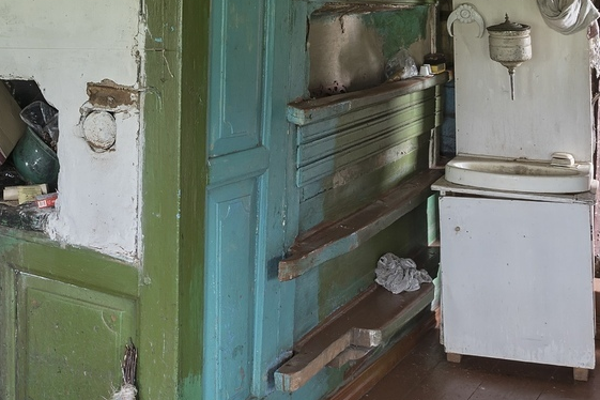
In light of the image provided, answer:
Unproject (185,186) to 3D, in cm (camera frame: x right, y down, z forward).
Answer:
(-36, -4, 309)

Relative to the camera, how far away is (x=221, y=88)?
10.6ft

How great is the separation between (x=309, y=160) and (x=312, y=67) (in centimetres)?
39

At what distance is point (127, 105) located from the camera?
3.12 m

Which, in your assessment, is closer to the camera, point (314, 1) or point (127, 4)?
point (127, 4)

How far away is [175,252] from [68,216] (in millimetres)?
455

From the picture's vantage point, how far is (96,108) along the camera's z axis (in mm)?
3179

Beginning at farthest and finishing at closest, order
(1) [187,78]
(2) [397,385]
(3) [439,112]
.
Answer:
(3) [439,112] → (2) [397,385] → (1) [187,78]

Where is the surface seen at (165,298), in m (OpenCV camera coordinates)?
(-0.43, 0.31, 3.16)

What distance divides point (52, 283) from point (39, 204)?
0.91ft

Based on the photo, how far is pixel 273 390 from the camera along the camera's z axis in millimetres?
3732

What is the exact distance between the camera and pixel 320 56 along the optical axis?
4066 mm

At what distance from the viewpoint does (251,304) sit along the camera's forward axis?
11.6 ft

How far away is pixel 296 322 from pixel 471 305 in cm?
117

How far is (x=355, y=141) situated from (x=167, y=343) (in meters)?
1.53

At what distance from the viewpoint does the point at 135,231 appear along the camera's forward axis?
3196 millimetres

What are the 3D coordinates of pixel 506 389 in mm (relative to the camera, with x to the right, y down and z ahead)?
(895, 825, 4644)

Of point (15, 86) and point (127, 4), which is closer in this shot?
point (127, 4)

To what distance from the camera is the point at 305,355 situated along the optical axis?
3.78m

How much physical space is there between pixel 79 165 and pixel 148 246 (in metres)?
0.37

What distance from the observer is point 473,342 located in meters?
4.80

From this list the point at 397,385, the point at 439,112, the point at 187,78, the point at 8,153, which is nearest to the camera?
the point at 187,78

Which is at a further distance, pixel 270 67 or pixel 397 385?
pixel 397 385
